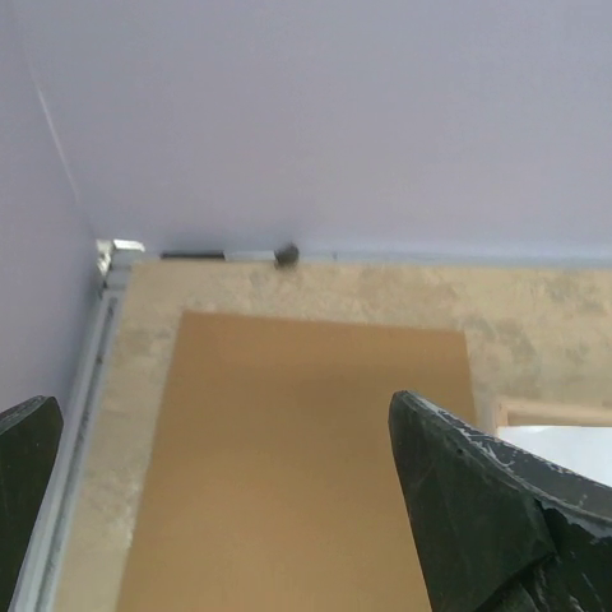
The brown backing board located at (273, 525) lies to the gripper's right.
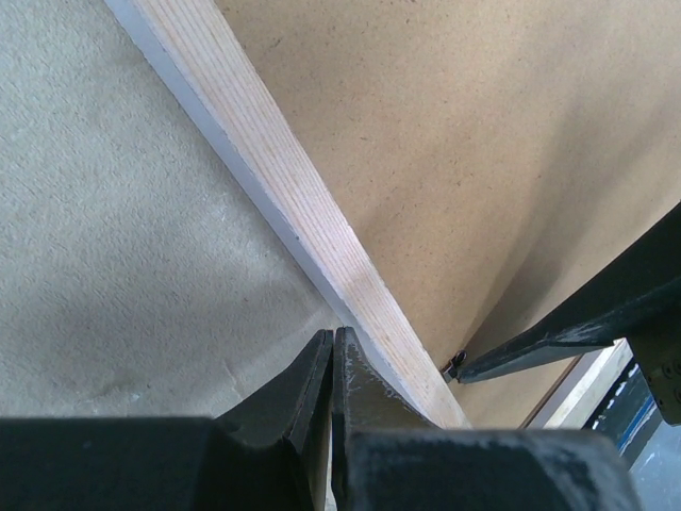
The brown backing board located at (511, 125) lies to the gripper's right.
